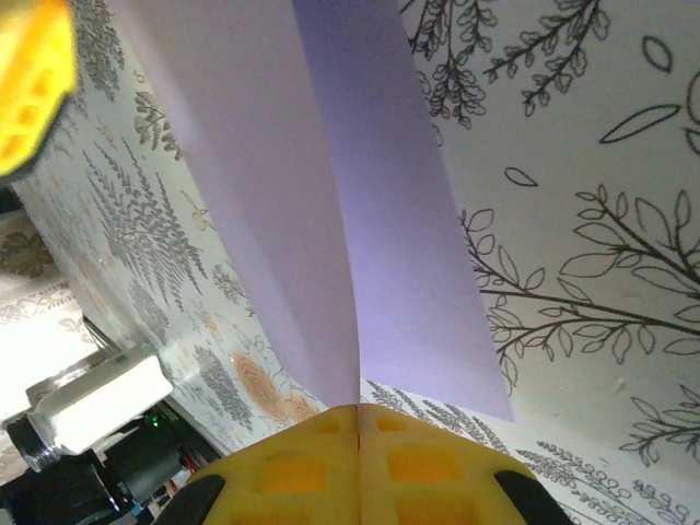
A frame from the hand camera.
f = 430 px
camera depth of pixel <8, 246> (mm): 567
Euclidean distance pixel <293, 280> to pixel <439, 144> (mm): 77
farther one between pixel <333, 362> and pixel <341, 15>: pixel <333, 362>
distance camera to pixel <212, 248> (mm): 173
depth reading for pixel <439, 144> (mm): 78
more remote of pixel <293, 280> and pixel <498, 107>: pixel <293, 280>
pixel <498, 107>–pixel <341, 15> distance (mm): 36
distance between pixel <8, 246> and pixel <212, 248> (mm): 567
